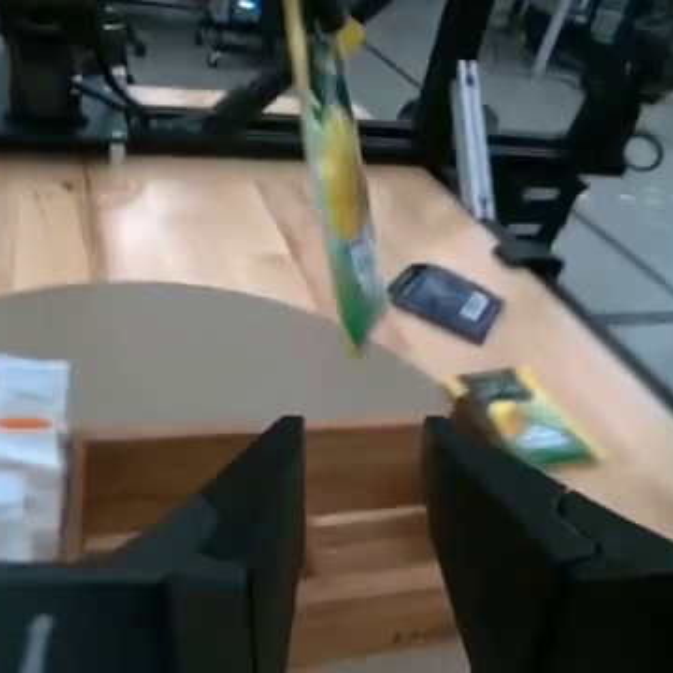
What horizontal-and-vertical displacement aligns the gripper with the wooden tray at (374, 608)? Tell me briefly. 1.1 centimeters right and 9.9 centimeters down.
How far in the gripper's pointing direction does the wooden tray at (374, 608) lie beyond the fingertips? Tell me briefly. Roughly 6.4 centimeters.
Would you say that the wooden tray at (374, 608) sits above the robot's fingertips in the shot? No.
